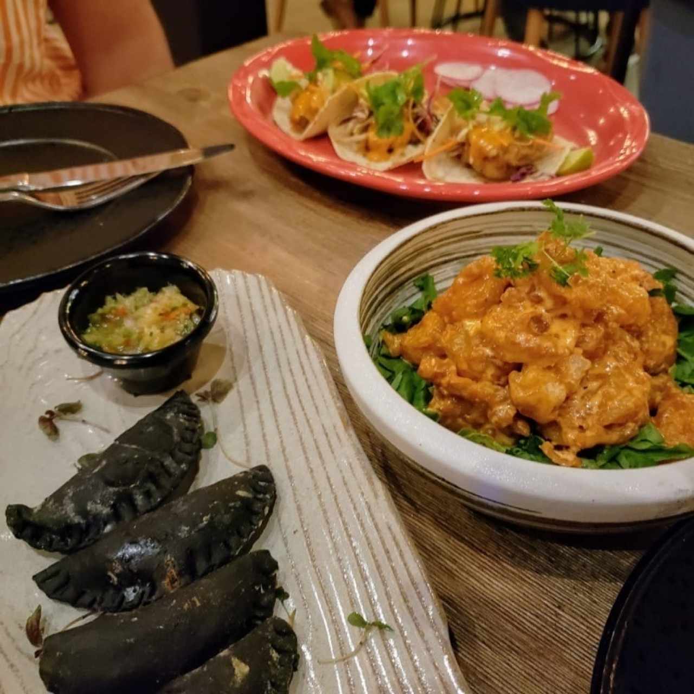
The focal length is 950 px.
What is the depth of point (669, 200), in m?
0.592
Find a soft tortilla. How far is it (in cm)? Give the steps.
Position in the image: (466, 173)
Endpoints: (425, 155), (562, 160)
Size in pixels = √((562 − 425)² + (160 − 155)²) = 137 px
Actual size ≈ 9.1 cm
Distance = focal length × actual size / size in pixels = 950 × 9.1 / 137 = 63.1 cm
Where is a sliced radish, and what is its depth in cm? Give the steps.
Position in the image: (522, 86)
Endpoints: (496, 85), (551, 87)
Size in pixels = √((551 − 496)² + (87 − 85)²) = 55 px
Actual size ≈ 4.1 cm
Distance = focal length × actual size / size in pixels = 950 × 4.1 / 55 = 70.8 cm
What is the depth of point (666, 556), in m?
0.360
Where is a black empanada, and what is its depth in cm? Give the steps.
Position in the image: (165, 546)
Endpoints: (54, 598), (275, 494)
Size in pixels = √((275 − 54)² + (598 − 494)²) = 244 px
Actual size ≈ 10.6 cm
Distance = focal length × actual size / size in pixels = 950 × 10.6 / 244 = 41.3 cm
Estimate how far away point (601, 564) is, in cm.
41.1
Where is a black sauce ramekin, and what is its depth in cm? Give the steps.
Position in the image: (126, 283)
Endpoints: (64, 294), (203, 337)
Size in pixels = √((203 − 64)² + (337 − 294)²) = 145 px
Actual size ≈ 7.3 cm
Distance = focal length × actual size / size in pixels = 950 × 7.3 / 145 = 47.8 cm
